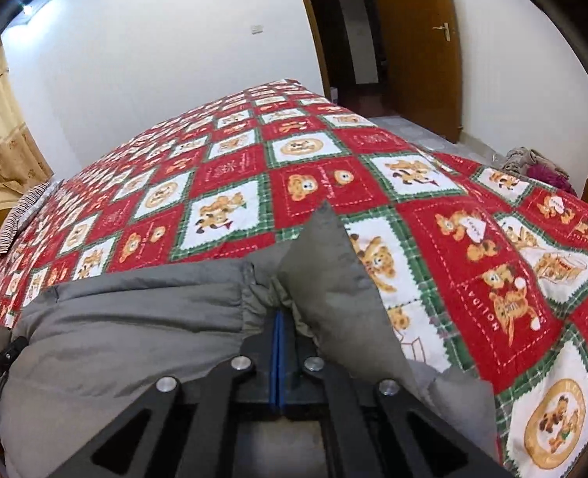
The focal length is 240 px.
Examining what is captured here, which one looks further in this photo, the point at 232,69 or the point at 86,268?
the point at 232,69

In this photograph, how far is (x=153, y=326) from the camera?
0.120 meters

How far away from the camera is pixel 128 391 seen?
8.6cm

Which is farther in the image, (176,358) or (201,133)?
(201,133)

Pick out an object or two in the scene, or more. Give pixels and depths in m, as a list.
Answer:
- quilt [366, 147]: 0.239 m
- jacket [132, 314]: 0.122 m

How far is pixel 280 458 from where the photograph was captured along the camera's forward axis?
0.059m

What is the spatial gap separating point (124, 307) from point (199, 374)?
78 millimetres

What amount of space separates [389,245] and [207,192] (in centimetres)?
18.5

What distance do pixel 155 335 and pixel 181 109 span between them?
2.128 meters

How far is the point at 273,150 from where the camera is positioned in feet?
0.916

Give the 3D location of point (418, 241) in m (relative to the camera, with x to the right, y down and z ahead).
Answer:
(0.076, 0.001, 0.132)

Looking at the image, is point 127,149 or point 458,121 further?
point 458,121

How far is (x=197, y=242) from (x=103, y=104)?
2.354 meters

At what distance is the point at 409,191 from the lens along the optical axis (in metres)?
0.170

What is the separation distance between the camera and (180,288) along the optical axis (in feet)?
0.446

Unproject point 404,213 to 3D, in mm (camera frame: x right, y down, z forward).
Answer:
(75, -18, 152)

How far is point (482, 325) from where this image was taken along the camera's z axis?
0.274ft

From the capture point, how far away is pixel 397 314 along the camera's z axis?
10.3 cm
